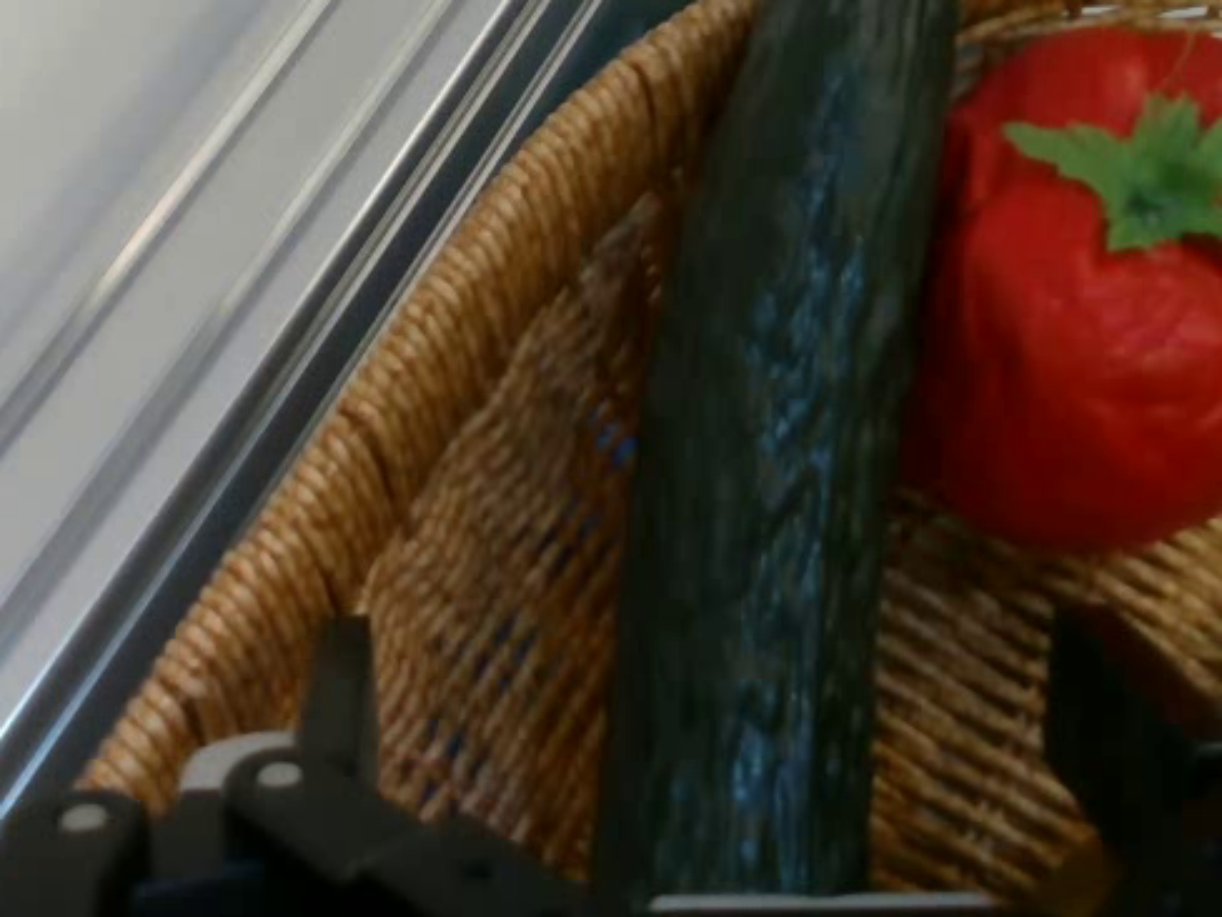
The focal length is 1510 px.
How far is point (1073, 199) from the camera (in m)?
0.209
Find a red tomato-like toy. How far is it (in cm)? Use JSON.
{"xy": [1062, 429], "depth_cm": 20.4}
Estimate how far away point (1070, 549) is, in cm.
22.7
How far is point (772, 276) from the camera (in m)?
0.202
